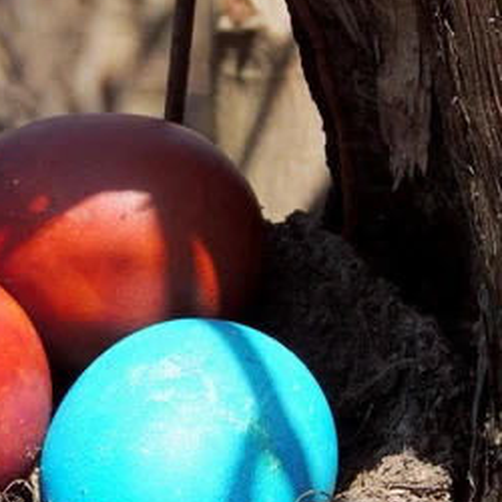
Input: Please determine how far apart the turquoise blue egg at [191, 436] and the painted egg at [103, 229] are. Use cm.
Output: 4.3 centimetres
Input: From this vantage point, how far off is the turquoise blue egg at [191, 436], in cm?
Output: 34.6 centimetres
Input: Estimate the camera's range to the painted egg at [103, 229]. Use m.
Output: 0.369 metres
